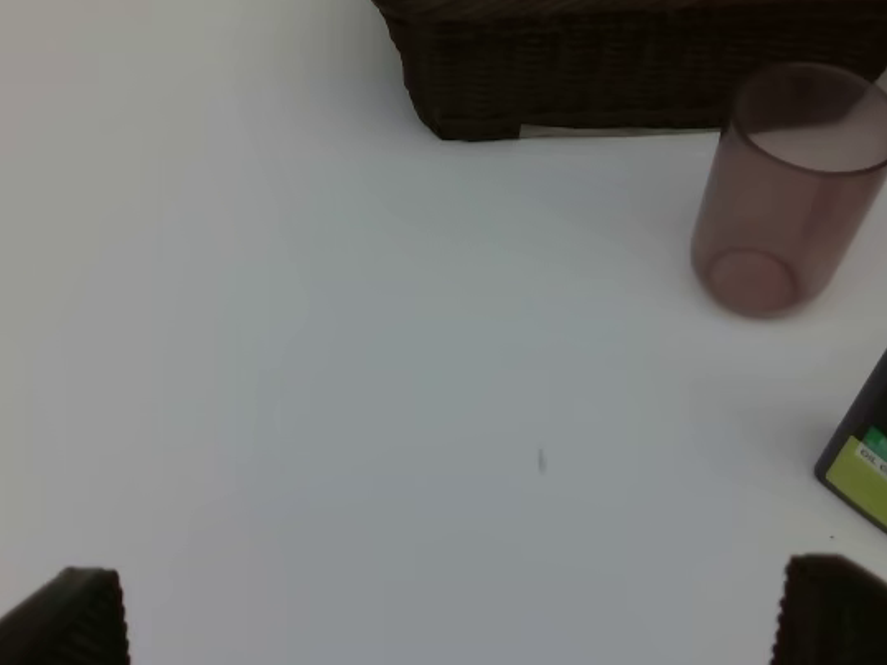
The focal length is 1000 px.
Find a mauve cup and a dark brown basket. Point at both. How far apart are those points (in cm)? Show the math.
Mauve cup: pixel (793, 187), depth ≈ 41.0 cm
Dark brown basket: pixel (628, 47), depth ≈ 50.4 cm
Offset in the image plane ≈ 9.6 cm
Depth offset = 50.4 − 41.0 = 9.4 cm
Straight-line distance = √(offset in the image plane² + depth offset²) = √(9.6² + 9.4²) = 13.4 cm
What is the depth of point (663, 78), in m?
0.523
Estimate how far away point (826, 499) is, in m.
0.416
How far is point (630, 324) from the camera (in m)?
0.478
